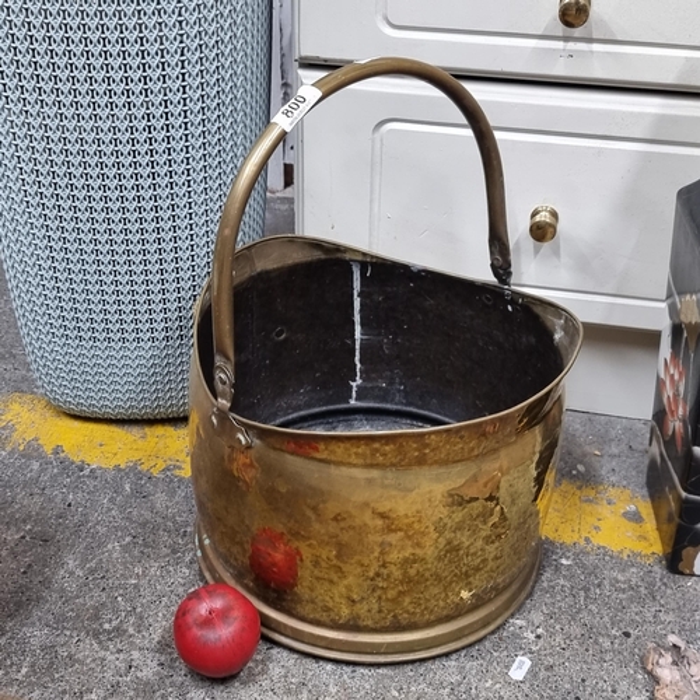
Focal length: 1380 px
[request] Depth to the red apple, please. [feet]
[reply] Relative to the camera, the red apple sits at a depth of 3.7 ft.
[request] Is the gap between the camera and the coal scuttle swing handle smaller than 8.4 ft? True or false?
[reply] True
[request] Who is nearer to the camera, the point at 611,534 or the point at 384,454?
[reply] Measured from the camera, the closer of the point at 611,534 and the point at 384,454 is the point at 384,454.
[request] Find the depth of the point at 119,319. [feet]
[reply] The depth of the point at 119,319 is 4.4 ft.
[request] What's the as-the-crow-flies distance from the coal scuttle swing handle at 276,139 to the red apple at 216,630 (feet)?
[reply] The straight-line distance between the coal scuttle swing handle at 276,139 and the red apple at 216,630 is 1.3 ft.
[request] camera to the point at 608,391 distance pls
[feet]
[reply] The estimated depth of the point at 608,391 from the camera is 4.8 ft.
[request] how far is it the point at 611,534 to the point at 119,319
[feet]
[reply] Measured in 3D, the distance from the point at 611,534 to the point at 119,319 is 1.7 ft.
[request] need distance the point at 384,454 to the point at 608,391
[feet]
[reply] Measured in 3D, the distance from the point at 384,454 to the point at 608,391 is 1.5 ft.
